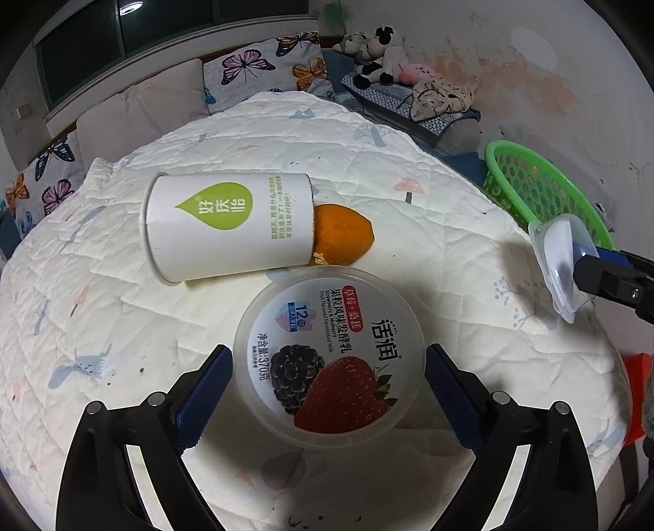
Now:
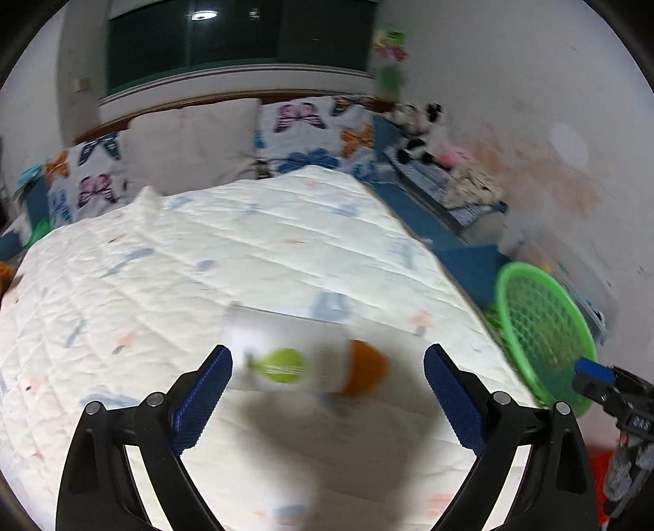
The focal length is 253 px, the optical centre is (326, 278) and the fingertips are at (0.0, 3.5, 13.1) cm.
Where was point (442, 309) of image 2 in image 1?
[430, 176]
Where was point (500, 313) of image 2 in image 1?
[498, 184]
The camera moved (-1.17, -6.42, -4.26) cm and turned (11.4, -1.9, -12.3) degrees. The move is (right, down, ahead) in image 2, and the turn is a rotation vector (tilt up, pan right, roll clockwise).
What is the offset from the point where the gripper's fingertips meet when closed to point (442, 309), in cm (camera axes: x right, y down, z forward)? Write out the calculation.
Match in image 1: (430, 176)
Lens distortion: too large to triangulate
Depth by eye ≈ 26.3 cm
Right of the camera ≈ 13.0 cm
Down from the camera ≈ 3.5 cm
Offset = (right, down, depth) - fingertips = (13.0, 3.5, 26.3) - (0.0, 3.5, 13.1) = (13.0, 0.0, 13.2) cm
Would closing now pinch that exact spot? no
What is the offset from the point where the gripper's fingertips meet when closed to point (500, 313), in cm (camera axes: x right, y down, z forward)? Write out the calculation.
Match in image 1: (498, 184)
Lens distortion: too large to triangulate
Depth by eye ≈ 25.5 cm
Right of the camera ≈ 21.4 cm
Down from the camera ≈ 4.3 cm
Offset = (right, down, depth) - fingertips = (21.4, 4.3, 25.5) - (0.0, 3.5, 13.1) = (21.4, 0.8, 12.4) cm
Would closing now pinch that exact spot? no
